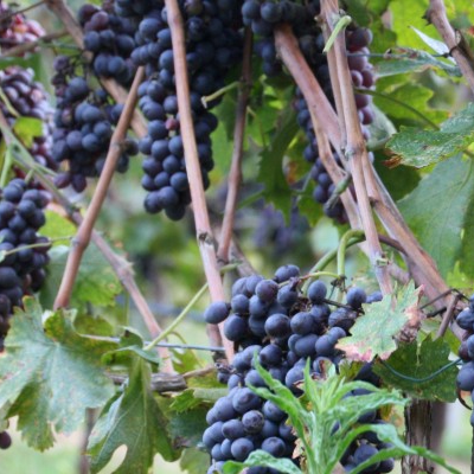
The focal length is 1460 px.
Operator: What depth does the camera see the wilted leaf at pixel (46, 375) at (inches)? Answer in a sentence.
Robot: The image puts the wilted leaf at pixel (46, 375) at a depth of 42.4 in.
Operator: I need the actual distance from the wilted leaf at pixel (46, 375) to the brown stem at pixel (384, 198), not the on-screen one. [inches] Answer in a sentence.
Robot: The estimated distance from the brown stem at pixel (384, 198) to the wilted leaf at pixel (46, 375) is 11.1 in.
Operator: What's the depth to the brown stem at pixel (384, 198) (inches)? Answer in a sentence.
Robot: The estimated depth of the brown stem at pixel (384, 198) from the camera is 39.9 in.
